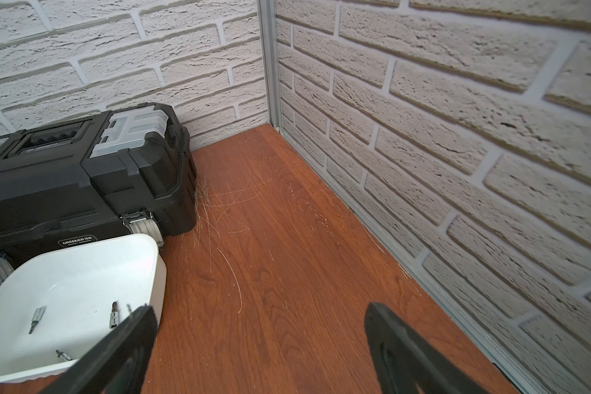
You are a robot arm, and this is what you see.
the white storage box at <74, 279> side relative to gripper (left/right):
Left.
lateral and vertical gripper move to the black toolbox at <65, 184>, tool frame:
Left: 28.0 cm / down: 4.4 cm.
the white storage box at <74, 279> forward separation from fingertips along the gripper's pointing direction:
21.8 cm.
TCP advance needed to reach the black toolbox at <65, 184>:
22.1 cm.
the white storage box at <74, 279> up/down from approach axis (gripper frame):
Down: 21.4 cm.
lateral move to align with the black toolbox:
Left: 28.0 cm.
